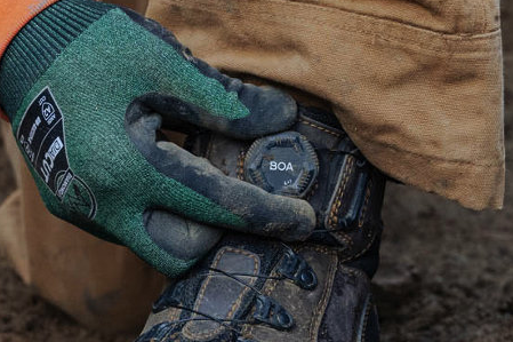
The camera depth at the green knit glove located at (117, 143) is 103.9 cm.
Width-wise, the green knit glove located at (117, 143) comes in at 11.2 cm.
